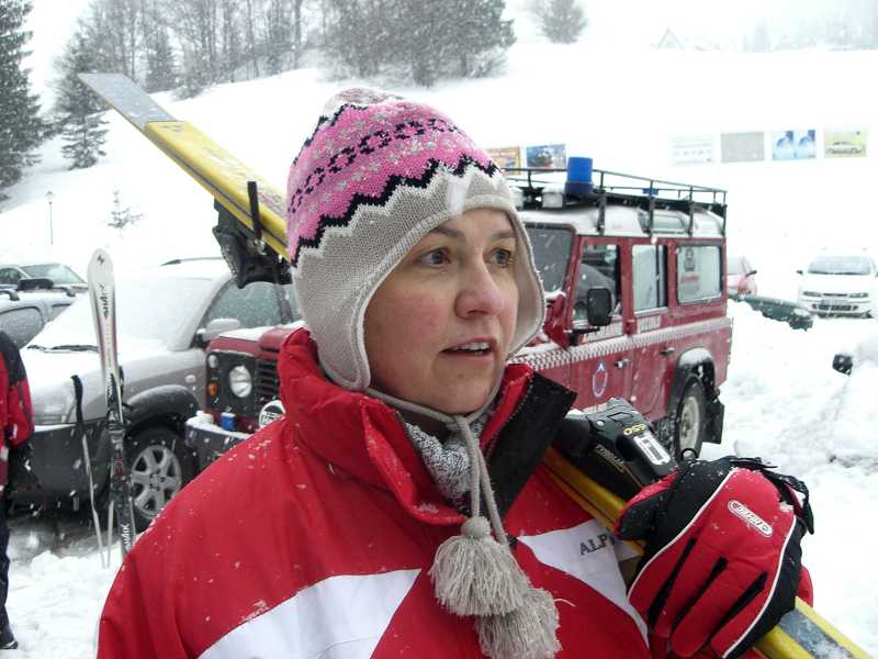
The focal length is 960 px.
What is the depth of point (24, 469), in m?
3.990
